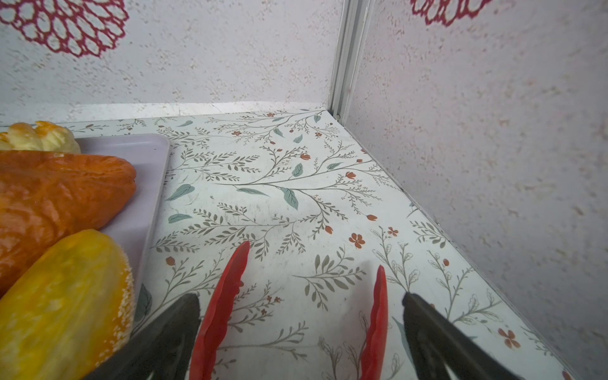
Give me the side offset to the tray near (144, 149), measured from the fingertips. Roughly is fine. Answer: 0.22 meters left
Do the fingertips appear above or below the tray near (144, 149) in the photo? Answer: below
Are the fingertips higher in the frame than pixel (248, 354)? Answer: yes
